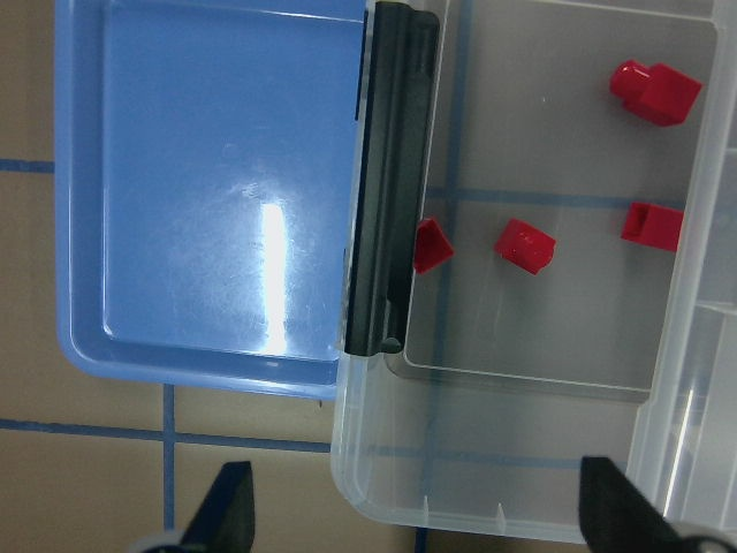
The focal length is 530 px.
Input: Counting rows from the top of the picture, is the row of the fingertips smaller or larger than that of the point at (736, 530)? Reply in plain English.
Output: The row number is smaller for the fingertips.
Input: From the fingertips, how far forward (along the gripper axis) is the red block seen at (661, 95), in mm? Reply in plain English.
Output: Along the gripper's pointing direction, the red block seen at (661, 95) lies ahead of the fingertips by 252 millimetres.
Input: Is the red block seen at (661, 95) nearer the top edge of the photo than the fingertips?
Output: Yes.
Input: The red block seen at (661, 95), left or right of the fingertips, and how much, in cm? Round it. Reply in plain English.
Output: Measured left/right from the fingertips, the red block seen at (661, 95) sits 20 centimetres to the right.
